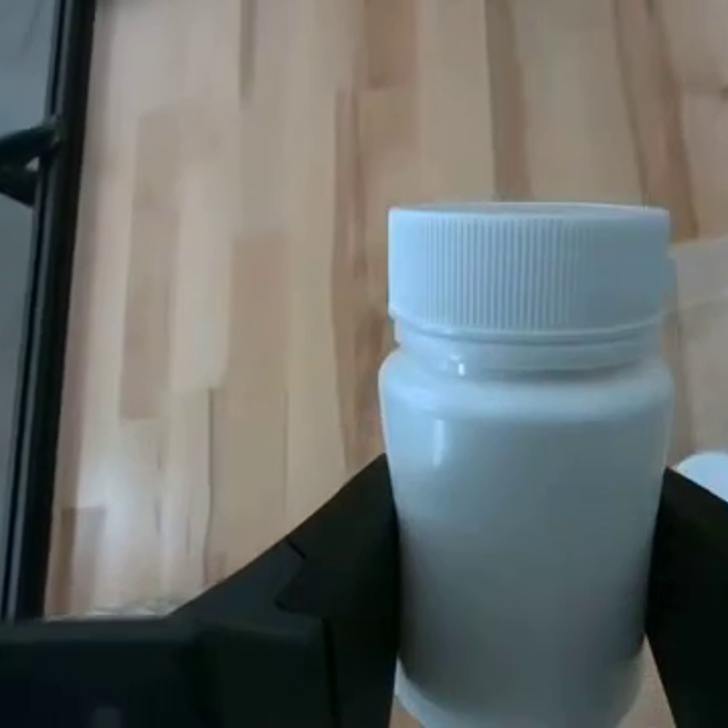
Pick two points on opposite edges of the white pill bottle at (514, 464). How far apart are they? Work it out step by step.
Actual size ≈ 3.4 cm
Edges: (389, 463), (664, 467)
Size in the image = √((664 - 389)² + (467 - 463)²) = 275 px
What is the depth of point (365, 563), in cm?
7.4
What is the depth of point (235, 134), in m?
0.440
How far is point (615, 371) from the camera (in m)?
0.074
